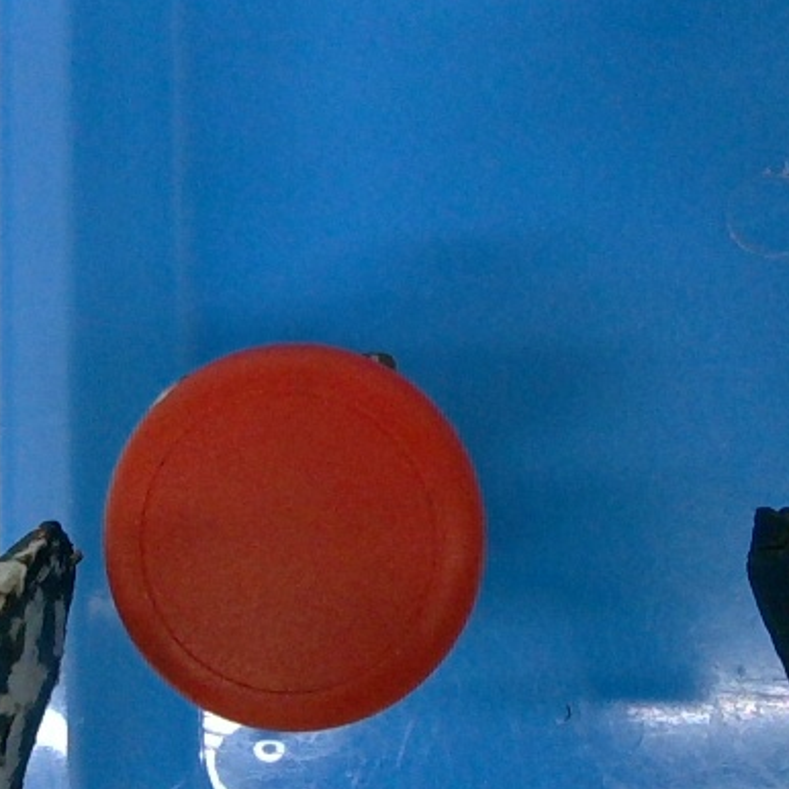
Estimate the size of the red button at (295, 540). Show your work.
Actual size: about 3.9 cm
Edge pixels: (295, 344), (295, 730)
Size in the image = 730 - 344 = 386 px
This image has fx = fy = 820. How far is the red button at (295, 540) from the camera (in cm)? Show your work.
Depth = focal length * actual size / size in the image = 820 * 3.9 / 386 = 8.3 cm
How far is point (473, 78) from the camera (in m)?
0.156
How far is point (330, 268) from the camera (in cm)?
15.5
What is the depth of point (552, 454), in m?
0.149
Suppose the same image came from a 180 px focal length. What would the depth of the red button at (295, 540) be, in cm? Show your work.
Depth = focal length * actual size / size in the image = 180 * 3.9 / 386 = 1.8 cm
